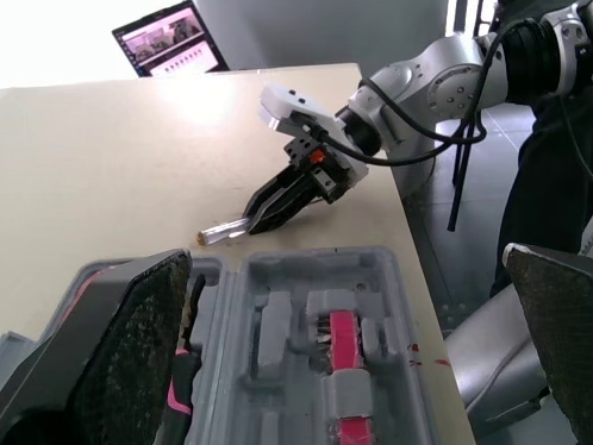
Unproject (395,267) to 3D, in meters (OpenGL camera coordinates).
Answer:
(0.071, -0.032, -0.334)

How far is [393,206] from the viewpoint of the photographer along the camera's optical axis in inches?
16.49

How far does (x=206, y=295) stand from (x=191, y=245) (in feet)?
0.26

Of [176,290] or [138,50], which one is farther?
[138,50]

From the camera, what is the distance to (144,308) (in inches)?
3.01

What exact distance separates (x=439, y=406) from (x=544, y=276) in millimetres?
203

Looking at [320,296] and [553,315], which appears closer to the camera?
[553,315]

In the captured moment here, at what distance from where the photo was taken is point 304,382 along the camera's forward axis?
10.92 inches

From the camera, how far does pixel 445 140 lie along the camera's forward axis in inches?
15.03

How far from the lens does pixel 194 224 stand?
417 millimetres

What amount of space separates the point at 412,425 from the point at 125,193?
1.131 feet

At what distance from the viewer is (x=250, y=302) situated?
0.32 metres

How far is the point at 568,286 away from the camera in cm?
8.0

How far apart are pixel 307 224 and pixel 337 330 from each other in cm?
13.6

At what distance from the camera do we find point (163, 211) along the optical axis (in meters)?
0.44

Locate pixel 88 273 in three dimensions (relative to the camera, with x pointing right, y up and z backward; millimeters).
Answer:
(-155, -38, -356)
